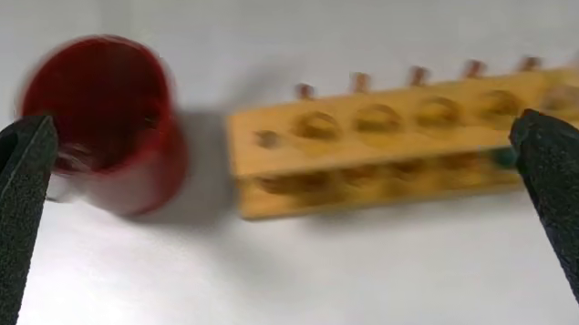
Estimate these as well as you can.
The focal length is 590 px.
Can you tell me whether the cup near 100,116 or the rack near 439,125 is closer to the camera? The rack
Give me the depth of the surface at 219,76. 39.7 cm
Need the closer of the surface at 567,215 and the surface at 260,209 to the camera. The surface at 567,215
The surface at 98,268 is how far from the camera? 35.3 cm
What's the length of the vector from the cup near 100,116 to the rack near 439,125? 19.7 cm
